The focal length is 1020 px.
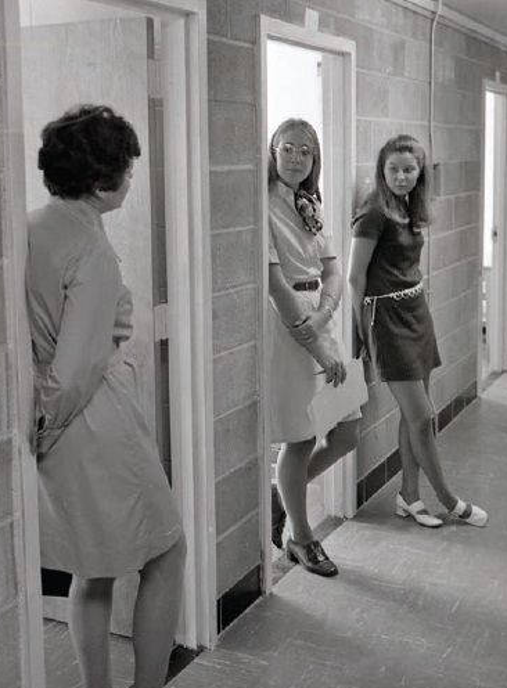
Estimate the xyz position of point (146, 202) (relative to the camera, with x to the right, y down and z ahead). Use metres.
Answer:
(-0.32, -0.42, 3.01)

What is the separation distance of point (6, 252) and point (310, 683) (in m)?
1.62

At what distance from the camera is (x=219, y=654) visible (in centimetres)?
323

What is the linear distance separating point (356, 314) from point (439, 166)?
1646 millimetres

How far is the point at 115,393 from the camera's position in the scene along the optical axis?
2.47 metres

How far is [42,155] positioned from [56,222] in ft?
0.68

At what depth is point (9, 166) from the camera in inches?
88.4

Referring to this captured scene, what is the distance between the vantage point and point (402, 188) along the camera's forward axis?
13.7ft

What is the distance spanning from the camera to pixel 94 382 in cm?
240

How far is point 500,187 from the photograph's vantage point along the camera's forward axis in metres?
7.45

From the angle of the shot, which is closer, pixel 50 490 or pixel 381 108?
pixel 50 490

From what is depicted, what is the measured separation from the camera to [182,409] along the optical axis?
125 inches

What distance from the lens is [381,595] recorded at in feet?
12.1

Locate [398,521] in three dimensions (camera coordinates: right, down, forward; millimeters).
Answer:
(637, 780, 4465)

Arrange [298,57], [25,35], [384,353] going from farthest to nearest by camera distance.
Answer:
[298,57] → [384,353] → [25,35]

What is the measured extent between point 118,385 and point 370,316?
1974 mm

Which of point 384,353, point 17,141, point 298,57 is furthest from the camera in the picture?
point 298,57

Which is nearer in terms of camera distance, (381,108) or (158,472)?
(158,472)

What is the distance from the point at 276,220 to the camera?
3.63 meters

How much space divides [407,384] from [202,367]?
139 centimetres

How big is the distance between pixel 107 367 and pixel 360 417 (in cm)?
198

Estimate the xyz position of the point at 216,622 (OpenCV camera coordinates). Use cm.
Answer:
(-12, 91, 331)

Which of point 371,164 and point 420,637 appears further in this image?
point 371,164
